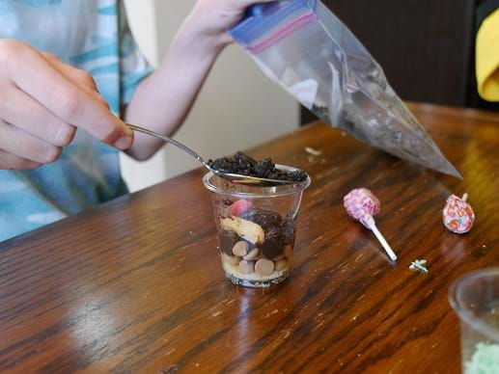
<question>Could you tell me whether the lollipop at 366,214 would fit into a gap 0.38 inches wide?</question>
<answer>no</answer>
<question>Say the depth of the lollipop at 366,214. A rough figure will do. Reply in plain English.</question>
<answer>The distance from the camera to the lollipop at 366,214 is 28 inches.</answer>
